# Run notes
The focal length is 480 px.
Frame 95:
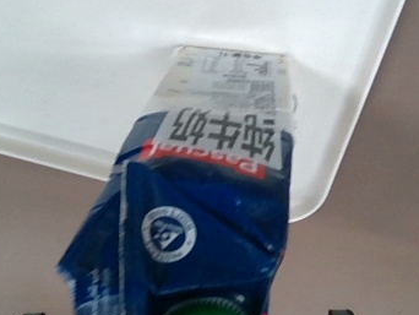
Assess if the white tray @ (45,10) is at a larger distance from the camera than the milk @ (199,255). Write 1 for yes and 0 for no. 1
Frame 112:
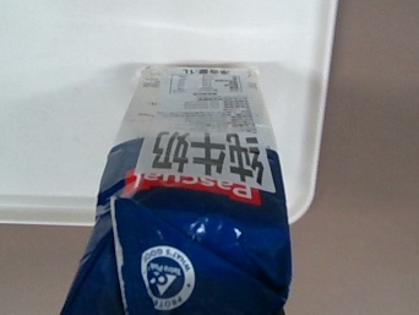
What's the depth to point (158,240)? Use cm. 14.3cm
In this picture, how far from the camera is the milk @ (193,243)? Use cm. 14.4cm
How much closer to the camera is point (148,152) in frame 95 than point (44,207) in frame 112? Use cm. 19.3cm
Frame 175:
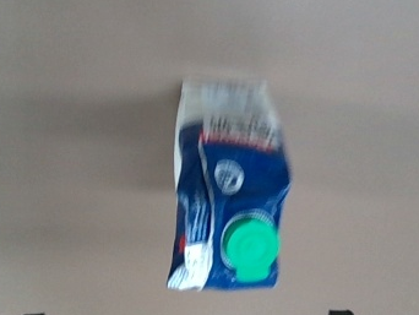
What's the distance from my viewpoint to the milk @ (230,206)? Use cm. 25.3cm
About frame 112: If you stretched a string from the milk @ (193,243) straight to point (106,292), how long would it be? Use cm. 2.9cm
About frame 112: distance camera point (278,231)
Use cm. 14.9cm
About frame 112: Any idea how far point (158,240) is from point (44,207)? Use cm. 24.9cm
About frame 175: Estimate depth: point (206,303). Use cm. 52.2cm
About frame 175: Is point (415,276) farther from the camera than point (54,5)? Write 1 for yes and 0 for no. 1
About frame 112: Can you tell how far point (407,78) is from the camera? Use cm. 31.9cm
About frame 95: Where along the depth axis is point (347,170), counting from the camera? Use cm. 33.5cm
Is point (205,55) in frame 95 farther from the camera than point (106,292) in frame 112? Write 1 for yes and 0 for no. 1
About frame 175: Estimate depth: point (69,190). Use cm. 46.2cm
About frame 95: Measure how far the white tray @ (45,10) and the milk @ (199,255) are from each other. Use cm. 22.1cm
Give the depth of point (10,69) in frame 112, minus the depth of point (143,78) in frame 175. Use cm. -9.9cm
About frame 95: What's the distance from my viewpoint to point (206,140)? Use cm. 18.4cm
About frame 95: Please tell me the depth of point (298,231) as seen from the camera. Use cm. 36.5cm
